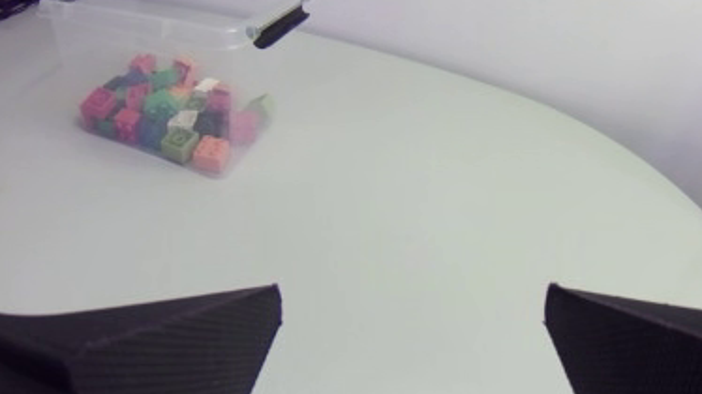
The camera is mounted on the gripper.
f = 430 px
The depth at the point at (545, 333) is 0.354m.
Comparing how far the point at (107, 134) and the point at (79, 34) are from the camera, the farther is the point at (107, 134).
The direct distance between the point at (644, 14) and the point at (107, 134) works out to 0.831m.
The range from the camera to the point at (104, 27) is 0.323m.
Of the point at (267, 45) and the point at (276, 109), the camera is farther from the point at (276, 109).
The real-world distance between the point at (545, 333) and the point at (267, 45) is approximately 0.361m.
Looking through the camera, the point at (644, 14) is about 0.553m away.
A string stretched from the point at (104, 27) to the point at (276, 109) would measure 0.268m.
